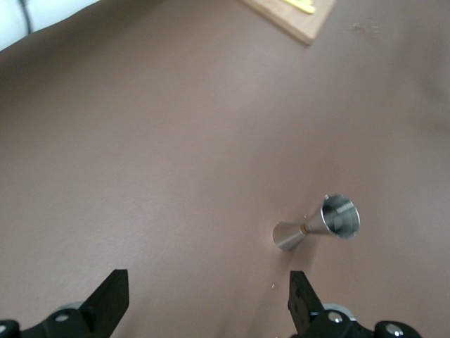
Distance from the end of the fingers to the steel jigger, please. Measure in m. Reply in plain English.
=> From the fingertips, the distance to the steel jigger comes to 0.160 m.
